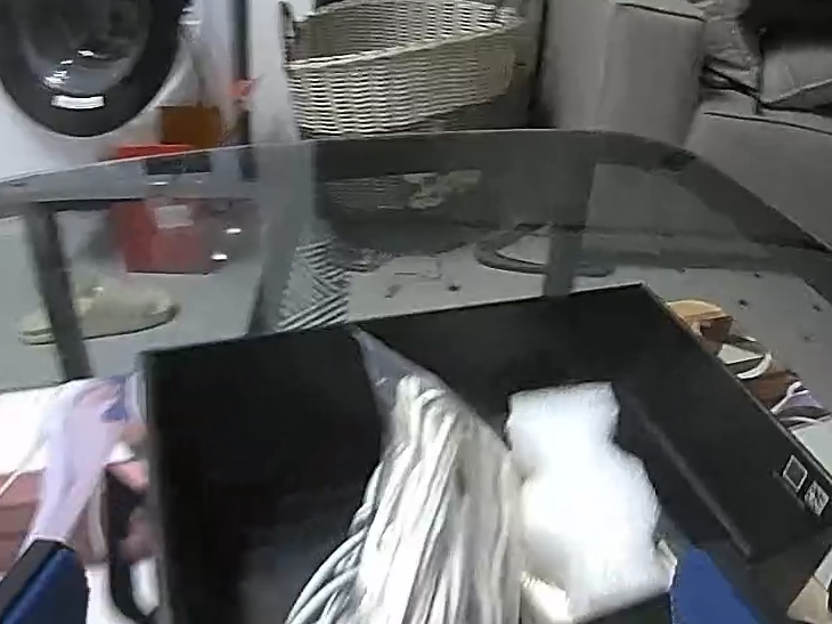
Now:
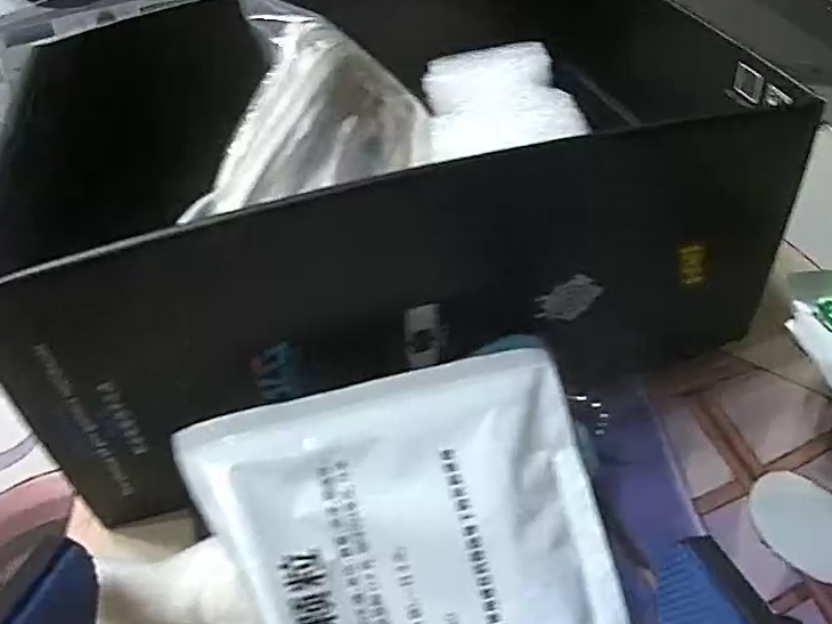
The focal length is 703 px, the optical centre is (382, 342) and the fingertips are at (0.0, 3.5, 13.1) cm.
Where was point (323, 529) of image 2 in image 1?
out of view
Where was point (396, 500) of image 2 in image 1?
out of view
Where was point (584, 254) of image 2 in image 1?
out of view
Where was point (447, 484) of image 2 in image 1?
out of view
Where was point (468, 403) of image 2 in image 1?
out of view
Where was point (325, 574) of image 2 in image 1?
out of view
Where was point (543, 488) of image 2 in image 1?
out of view
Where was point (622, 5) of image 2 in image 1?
[679, 348]
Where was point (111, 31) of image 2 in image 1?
[232, 347]
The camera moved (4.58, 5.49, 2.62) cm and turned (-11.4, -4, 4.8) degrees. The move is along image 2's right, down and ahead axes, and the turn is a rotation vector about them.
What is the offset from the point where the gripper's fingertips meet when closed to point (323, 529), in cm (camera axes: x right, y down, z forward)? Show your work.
Match in image 1: out of view, so can't triangulate
Depth: about 11.5 cm
Right of the camera = (x - centre x) * depth / focal length = (323 - 382) * 11.5 / 703 = -1.0 cm
Down from the camera = (y - centre y) * depth / focal length = (529 - 342) * 11.5 / 703 = 3.1 cm
From the fingertips = (right, down, depth) - fingertips = (-1.0, 3.1, 11.5) - (0.0, 3.5, 13.1) = (-1.0, -0.4, -1.6) cm
Between the fingers? yes
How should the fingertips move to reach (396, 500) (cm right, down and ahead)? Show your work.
Match in image 1: out of view, so can't triangulate
Depth: about 11.8 cm
Right of the camera = (x - centre x) * depth / focal length = (396 - 382) * 11.8 / 703 = 0.2 cm
Down from the camera = (y - centre y) * depth / focal length = (500 - 342) * 11.8 / 703 = 2.7 cm
From the fingertips = (right, down, depth) - fingertips = (0.2, 2.7, 11.8) - (0.0, 3.5, 13.1) = (0.2, -0.8, -1.3) cm
Between the fingers? maybe
